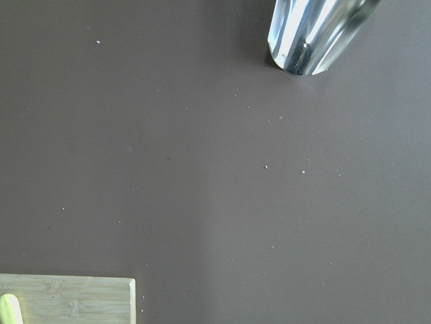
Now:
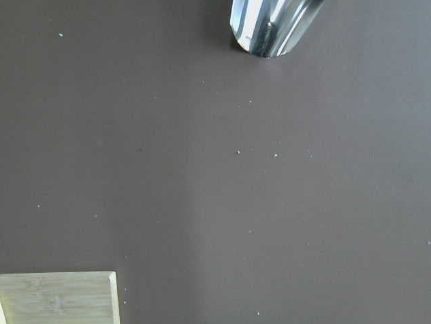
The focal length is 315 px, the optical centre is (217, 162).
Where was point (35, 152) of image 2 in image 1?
[65, 155]
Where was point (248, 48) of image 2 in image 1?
[282, 66]
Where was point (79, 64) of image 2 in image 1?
[114, 71]
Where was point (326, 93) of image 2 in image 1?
[357, 113]
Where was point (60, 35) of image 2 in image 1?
[98, 42]
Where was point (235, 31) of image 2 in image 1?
[272, 48]
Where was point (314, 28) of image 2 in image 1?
[349, 50]
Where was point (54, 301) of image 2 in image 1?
[72, 305]
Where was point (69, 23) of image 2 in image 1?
[107, 31]
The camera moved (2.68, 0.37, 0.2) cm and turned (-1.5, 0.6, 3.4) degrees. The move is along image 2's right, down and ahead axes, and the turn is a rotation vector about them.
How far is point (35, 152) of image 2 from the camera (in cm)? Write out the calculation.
Same point in image 1: (65, 155)
Lens distortion: small
Without the rotation = (65, 155) rotated by (1.5, -0.6, -3.4) degrees = (60, 156)
Parallax in x = 60 − 35 = 25 px
Pixels from centre = 60 − 217 = -157 px
Depth = (focal length × move right − pixels from centre × move ahead) ÷ parallax = (315 × 2.68 − (-157) × 0.2) ÷ 25 = (844.2 − (-31.4)) ÷ 25 = 875.6 ÷ 25 = 35.0 cm
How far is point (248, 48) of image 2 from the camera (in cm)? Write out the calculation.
Same point in image 1: (282, 66)
Lens distortion: small
Without the rotation = (282, 66) rotated by (1.5, -0.6, -3.4) degrees = (273, 53)
Parallax in x = 273 − 248 = 25 px
Pixels from centre = 273 − 217 = 56 px
Depth = (focal length × move right − pixels from centre × move ahead) ÷ parallax = (315 × 2.68 − 56 × 0.2) ÷ 25 = (844.2 − 11.2) ÷ 25 = 833 ÷ 25 = 33.3 cm
